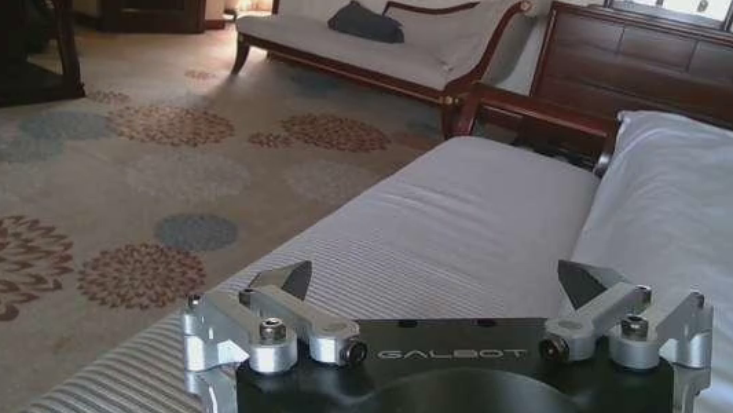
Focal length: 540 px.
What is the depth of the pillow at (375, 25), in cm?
339.7
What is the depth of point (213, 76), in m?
3.246
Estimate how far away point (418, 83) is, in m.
2.951
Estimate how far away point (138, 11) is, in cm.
382.1
